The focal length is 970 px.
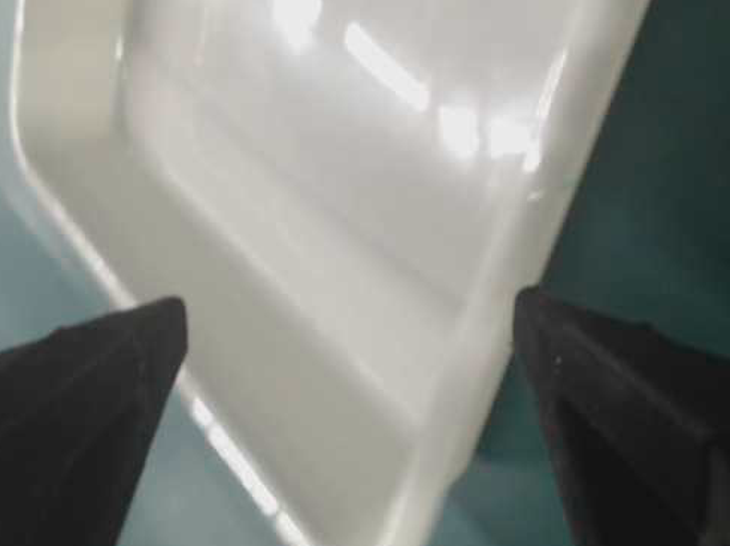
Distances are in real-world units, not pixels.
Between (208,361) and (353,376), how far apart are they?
53mm

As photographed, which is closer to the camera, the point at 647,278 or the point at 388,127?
the point at 647,278

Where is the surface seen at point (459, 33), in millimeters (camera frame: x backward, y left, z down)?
(-254, -24, -62)

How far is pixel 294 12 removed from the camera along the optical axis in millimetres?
318

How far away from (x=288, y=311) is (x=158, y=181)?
0.359 feet

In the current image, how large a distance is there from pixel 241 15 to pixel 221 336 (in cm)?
11.4

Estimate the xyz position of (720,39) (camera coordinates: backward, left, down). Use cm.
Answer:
(-18.3, -6.6, -4.3)

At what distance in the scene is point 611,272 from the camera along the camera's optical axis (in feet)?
0.685

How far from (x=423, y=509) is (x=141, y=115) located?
0.260 metres

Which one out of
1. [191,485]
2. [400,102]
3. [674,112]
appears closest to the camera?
[674,112]

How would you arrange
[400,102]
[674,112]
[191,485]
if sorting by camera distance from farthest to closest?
[191,485], [400,102], [674,112]

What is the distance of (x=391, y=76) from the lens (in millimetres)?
278

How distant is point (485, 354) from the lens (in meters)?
0.197

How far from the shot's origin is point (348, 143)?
11.81 inches

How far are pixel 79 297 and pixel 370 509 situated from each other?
0.293 metres

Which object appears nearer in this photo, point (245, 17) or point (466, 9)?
point (466, 9)

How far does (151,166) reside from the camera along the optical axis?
0.413 meters

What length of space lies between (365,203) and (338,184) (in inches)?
0.64

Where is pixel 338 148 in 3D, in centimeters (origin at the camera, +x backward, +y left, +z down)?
(-30.5, 0.8, -3.9)

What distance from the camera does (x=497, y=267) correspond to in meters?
0.197

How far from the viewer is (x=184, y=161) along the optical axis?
0.391 meters

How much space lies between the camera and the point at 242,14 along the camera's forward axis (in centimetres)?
34.4

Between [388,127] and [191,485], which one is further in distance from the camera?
[191,485]
